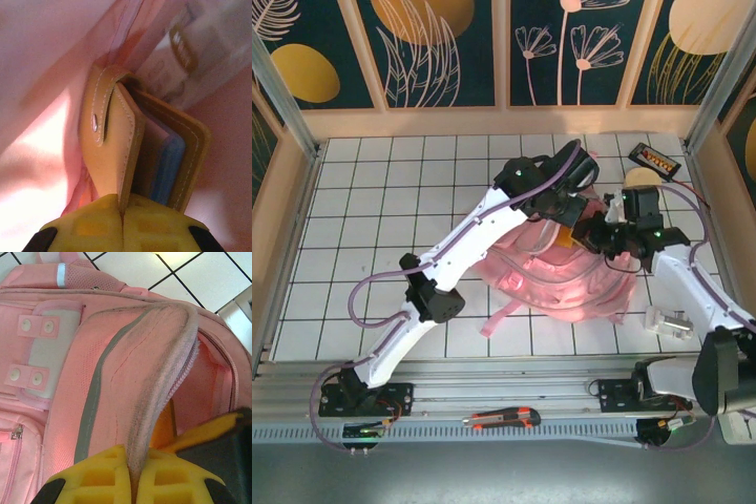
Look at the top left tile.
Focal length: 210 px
(1) Compute the depth of the surface at <131, 202> in camera coordinates. Measure in cm.
Solution: Around 7.9 cm
(2) What's the depth to the surface at <185, 162>? Measure in cm.
Solution: Around 7.9 cm
(3) For this image, determine the depth of the surface at <162, 113>. Measure in cm.
Solution: Around 8.5 cm
(4) From where this photo was taken, how far away is the surface at <197, 146>? Measure in cm.
Solution: Around 7.5 cm
(5) What's the depth to the surface at <170, 173>? Measure in cm.
Solution: Around 7.9 cm
(6) What's the straight distance from the surface at <76, 223> over to the surface at <127, 142>? Measure in cm.
Solution: Around 3.1 cm
(7) Depth reading at the surface at <127, 142>? Measure in cm.
Solution: Around 7.1 cm
